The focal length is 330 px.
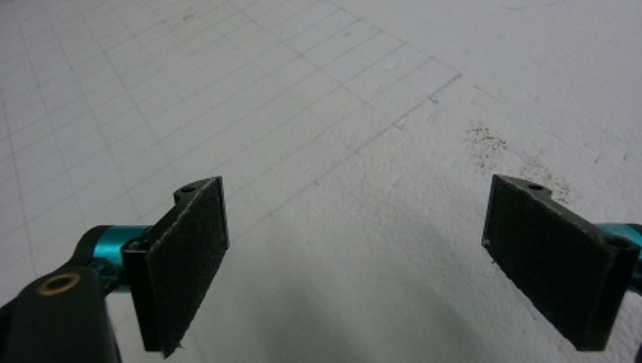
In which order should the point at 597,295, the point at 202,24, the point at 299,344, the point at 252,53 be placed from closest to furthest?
the point at 597,295 → the point at 299,344 → the point at 252,53 → the point at 202,24

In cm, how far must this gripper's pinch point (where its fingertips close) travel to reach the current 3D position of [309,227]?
2.8

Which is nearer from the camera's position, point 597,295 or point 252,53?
point 597,295

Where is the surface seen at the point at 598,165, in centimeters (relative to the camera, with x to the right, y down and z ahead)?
(10.9, -0.6, 12.8)

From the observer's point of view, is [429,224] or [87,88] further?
[87,88]

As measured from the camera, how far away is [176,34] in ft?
0.769

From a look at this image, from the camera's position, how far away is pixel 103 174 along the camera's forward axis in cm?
16.9

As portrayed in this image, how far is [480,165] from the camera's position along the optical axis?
0.136 meters

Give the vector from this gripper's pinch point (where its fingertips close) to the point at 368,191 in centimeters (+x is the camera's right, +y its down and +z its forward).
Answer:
(1.1, -0.2, 2.6)

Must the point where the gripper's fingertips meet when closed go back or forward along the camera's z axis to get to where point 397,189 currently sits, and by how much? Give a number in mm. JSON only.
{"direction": "forward", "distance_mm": 24}

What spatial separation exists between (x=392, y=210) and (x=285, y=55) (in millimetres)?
122

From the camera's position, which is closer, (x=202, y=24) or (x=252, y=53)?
(x=252, y=53)

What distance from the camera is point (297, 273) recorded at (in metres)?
0.124

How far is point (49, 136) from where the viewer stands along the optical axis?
0.193 m

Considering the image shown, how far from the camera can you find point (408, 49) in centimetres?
18.5

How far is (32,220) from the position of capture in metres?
0.159

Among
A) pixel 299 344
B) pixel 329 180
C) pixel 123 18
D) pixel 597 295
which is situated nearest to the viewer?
pixel 597 295

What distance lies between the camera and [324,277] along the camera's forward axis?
12.1 cm

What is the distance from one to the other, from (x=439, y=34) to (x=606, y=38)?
80 millimetres

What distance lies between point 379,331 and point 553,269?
2.27 inches

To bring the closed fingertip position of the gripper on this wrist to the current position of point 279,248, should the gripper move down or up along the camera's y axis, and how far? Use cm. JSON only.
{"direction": "down", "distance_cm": 2.0}

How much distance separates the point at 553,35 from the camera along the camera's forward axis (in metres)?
0.172

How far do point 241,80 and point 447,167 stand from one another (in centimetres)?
12.5

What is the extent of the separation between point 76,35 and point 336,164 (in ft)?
0.828

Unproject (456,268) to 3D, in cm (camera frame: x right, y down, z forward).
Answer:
(4.8, 3.1, 11.5)

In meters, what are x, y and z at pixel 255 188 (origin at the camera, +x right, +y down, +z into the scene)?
(-0.029, 0.003, 0.148)

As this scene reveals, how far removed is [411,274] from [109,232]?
93mm
